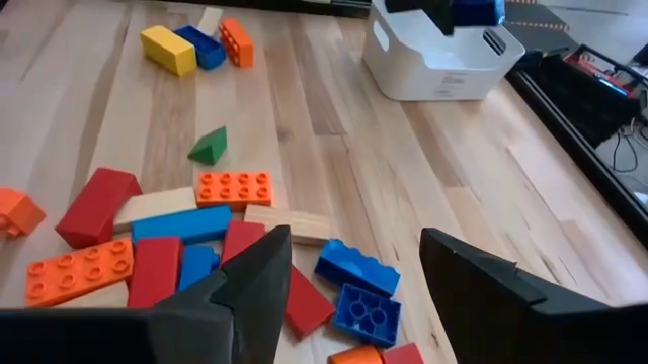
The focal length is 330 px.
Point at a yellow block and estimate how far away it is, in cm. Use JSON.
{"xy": [169, 50], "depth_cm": 37.9}
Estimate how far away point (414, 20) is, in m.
0.510
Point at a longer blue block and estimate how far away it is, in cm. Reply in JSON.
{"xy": [200, 261], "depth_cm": 23.7}
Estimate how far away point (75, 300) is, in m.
0.220
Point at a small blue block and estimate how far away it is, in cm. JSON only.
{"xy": [210, 51], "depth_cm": 41.2}
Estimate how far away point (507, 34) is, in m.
0.470
